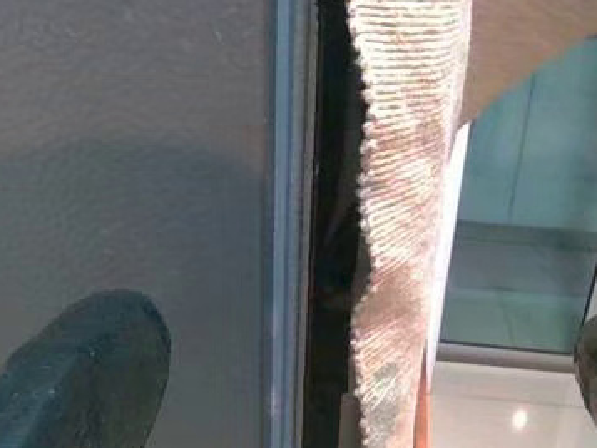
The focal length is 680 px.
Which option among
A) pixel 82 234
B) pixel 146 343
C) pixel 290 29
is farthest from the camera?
pixel 82 234

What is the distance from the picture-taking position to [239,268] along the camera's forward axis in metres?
0.165

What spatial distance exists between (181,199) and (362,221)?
5.2cm

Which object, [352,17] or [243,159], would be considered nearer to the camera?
[352,17]

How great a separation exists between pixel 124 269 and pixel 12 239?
0.097 feet

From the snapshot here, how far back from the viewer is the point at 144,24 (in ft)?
0.468

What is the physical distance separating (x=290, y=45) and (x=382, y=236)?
41 millimetres

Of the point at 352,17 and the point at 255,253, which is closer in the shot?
the point at 352,17

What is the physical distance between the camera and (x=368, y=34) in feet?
0.361

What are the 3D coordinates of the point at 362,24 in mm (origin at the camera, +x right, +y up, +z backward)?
(10, 31, -108)

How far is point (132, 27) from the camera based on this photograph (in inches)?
5.65

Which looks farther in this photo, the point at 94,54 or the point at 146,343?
the point at 94,54

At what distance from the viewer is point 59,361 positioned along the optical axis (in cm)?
7.2

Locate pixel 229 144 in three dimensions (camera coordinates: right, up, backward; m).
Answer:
(-0.015, 0.017, -0.150)

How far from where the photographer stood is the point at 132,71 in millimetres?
147

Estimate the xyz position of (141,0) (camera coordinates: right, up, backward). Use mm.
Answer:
(-32, 45, -141)

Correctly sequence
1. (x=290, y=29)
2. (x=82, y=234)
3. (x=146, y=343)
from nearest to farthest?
(x=146, y=343), (x=290, y=29), (x=82, y=234)

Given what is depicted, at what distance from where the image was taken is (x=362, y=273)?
0.133 m

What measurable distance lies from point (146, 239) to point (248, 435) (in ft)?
0.219

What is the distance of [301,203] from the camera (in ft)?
0.483

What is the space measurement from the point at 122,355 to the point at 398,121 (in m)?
0.065

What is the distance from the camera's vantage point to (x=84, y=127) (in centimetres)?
15.6

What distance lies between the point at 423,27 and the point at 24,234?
111mm
